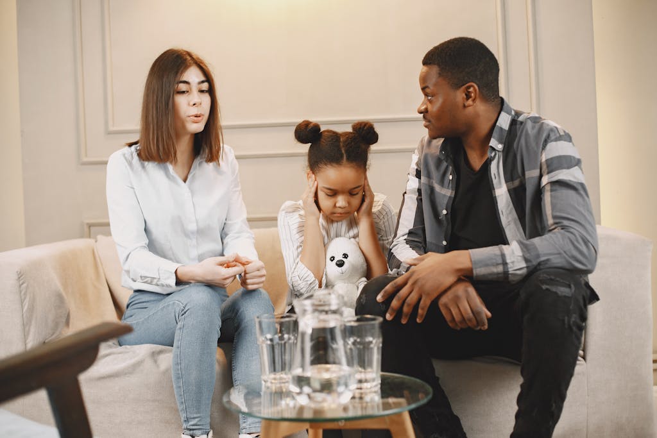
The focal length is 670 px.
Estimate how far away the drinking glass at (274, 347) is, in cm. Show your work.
Opposite edges: (276, 315), (280, 390)
Physical size ≈ 13.3 cm
Apparent size = √((280 − 276)² + (390 − 315)²) = 75 px
Depth = focal length × physical size ÷ apparent size = 670 × 13.3 ÷ 75 = 118.8 cm
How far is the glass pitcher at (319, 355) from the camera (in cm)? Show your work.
Opposite edges: (324, 289), (324, 407)
Physical size ≈ 20.0 cm
Apparent size = 407 − 289 = 118 px
Depth = focal length × physical size ÷ apparent size = 670 × 20.0 ÷ 118 = 113.6 cm
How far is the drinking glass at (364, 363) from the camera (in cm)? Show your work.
Opposite edges: (362, 315), (362, 400)
Physical size ≈ 14.6 cm
Apparent size = 400 − 315 = 85 px
Depth = focal length × physical size ÷ apparent size = 670 × 14.6 ÷ 85 = 115.1 cm
